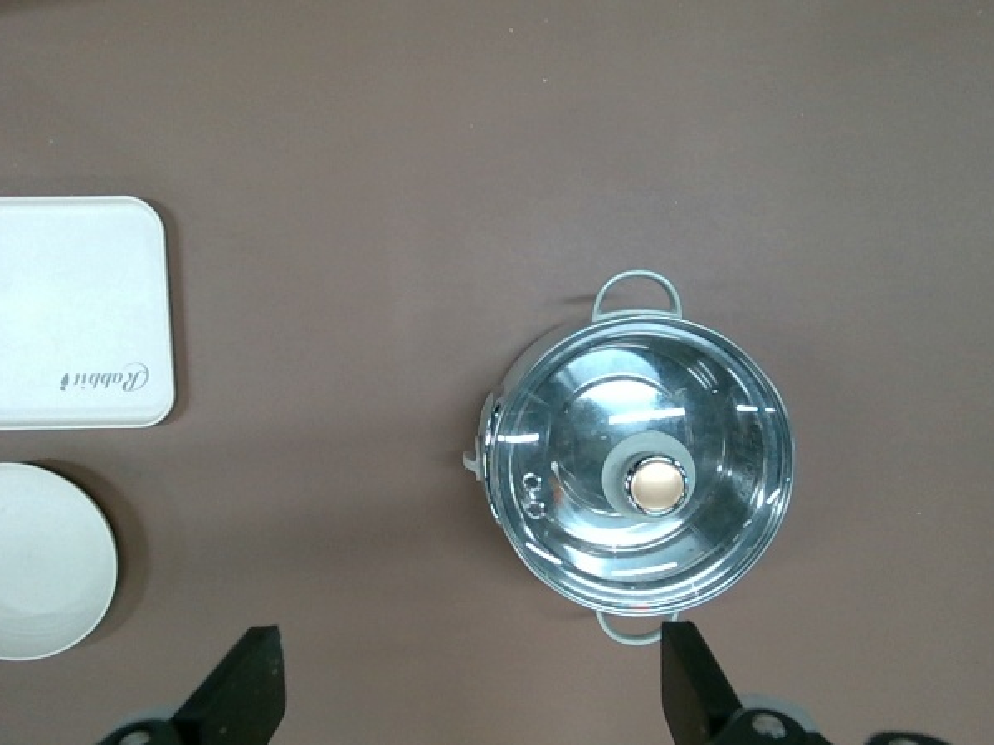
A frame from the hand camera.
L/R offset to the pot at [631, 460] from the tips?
99 millimetres right.

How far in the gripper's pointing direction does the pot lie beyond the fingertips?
305 millimetres.

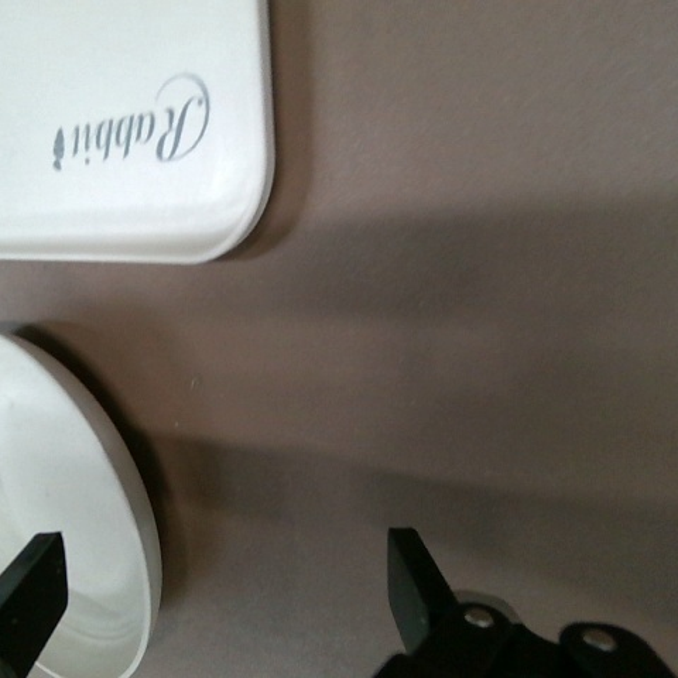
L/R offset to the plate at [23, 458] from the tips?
123 millimetres left.

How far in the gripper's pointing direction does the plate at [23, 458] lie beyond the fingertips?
143 millimetres.

